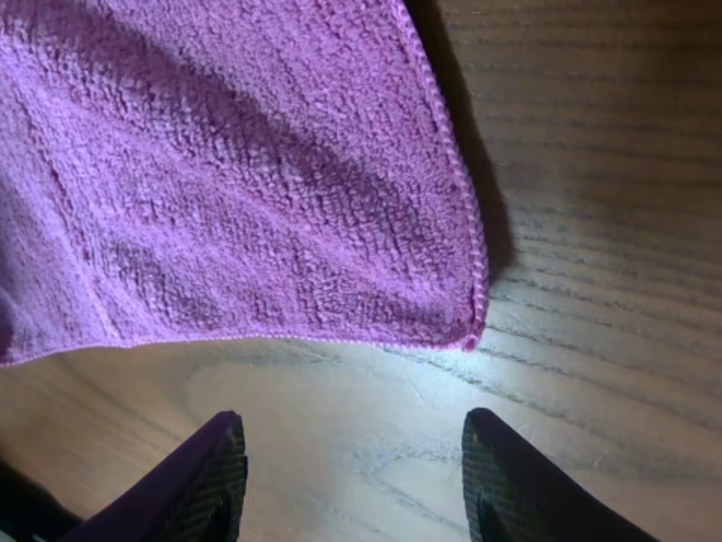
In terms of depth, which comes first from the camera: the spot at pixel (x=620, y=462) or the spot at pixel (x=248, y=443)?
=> Looks like the spot at pixel (x=620, y=462).
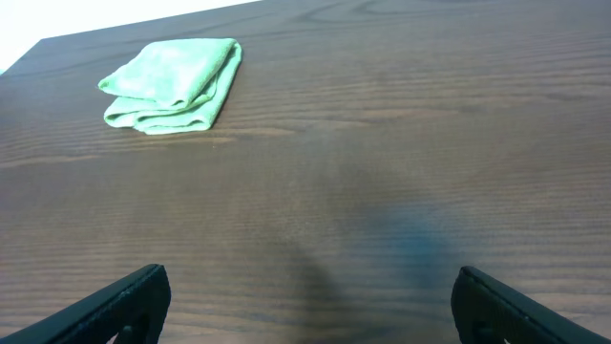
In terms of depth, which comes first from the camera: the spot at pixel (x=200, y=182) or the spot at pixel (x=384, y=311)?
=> Looks like the spot at pixel (x=384, y=311).
